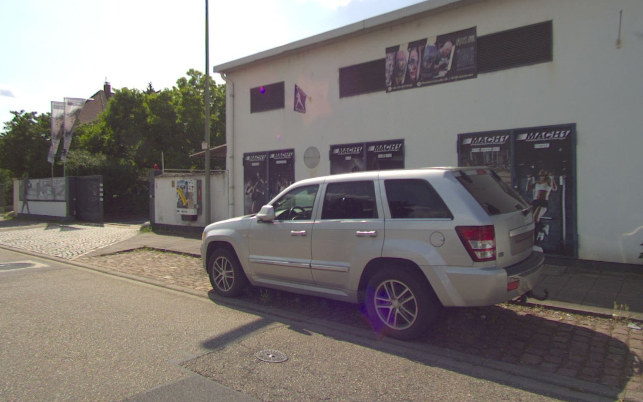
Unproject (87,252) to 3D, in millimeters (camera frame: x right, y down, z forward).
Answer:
(-5826, 1242, 10524)

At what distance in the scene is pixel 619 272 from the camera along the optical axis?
671cm

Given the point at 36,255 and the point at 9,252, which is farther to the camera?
the point at 9,252

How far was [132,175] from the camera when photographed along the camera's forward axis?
2082cm

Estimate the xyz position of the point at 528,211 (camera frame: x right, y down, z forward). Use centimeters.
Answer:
(205, 9, 448)

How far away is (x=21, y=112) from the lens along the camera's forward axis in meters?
21.6

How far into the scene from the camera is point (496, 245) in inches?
159

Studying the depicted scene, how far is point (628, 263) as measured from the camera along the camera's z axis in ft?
21.9

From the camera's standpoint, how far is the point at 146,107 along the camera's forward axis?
23.0 metres

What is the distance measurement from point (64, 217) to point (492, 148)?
18.4 m

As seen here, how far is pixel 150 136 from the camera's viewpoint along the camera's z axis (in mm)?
22022

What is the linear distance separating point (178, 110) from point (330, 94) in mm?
13898

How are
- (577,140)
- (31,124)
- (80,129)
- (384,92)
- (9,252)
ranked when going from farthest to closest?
(80,129), (31,124), (9,252), (384,92), (577,140)

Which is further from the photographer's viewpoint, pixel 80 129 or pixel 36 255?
pixel 80 129

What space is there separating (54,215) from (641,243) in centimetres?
2158

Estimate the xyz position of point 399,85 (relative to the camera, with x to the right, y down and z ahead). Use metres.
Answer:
(1.56, -2.25, 8.74)

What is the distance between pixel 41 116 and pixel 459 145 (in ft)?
75.9

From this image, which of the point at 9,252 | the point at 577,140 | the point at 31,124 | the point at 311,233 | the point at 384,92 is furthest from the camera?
the point at 31,124

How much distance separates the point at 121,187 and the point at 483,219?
779 inches

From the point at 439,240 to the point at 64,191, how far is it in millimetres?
19697

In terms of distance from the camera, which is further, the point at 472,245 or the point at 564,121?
the point at 564,121

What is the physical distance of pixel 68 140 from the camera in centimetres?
2301

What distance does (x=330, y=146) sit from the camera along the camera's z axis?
982cm
